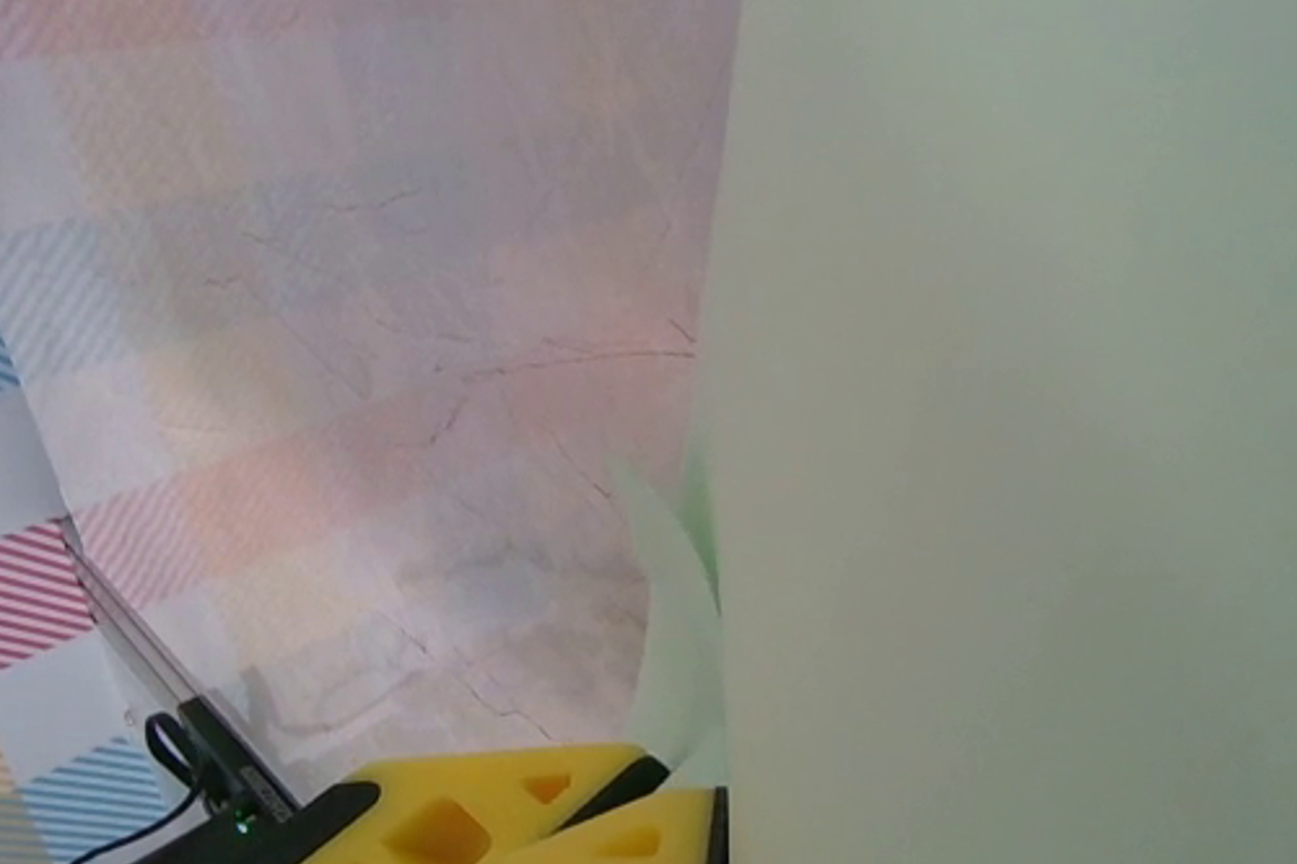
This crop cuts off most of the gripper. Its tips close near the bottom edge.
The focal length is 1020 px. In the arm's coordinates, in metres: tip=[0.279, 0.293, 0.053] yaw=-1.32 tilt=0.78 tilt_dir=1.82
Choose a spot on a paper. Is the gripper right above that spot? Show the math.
Paper: at (1134, 281)
Going straight down, the gripper lands at: (906, 699)
Offset right in the image ≈ 0.013 m
Offset up in the image ≈ 0.046 m
Image right, in the arm's axes = (cos(yaw), sin(yaw)) = (cos(-1.32), sin(-1.32)) = (0.248, -0.969)
Image up, in the arm's axes = (-sin(yaw), cos(yaw)) = (0.969, 0.248)
Move = offset right × image right + offset up × image up = 0.013 × (0.248, -0.969) + 0.046 × (0.969, 0.248) = (0.048, -0.001) m
New position = tip + move = (0.279, 0.293) + (0.048, -0.001) = (0.327, 0.292) m
Length of the move = √(0.048² + (-0.001)²) = 0.048 m
Lined up (within 0.02 m)? 0.048 ≥ 0.02, so no
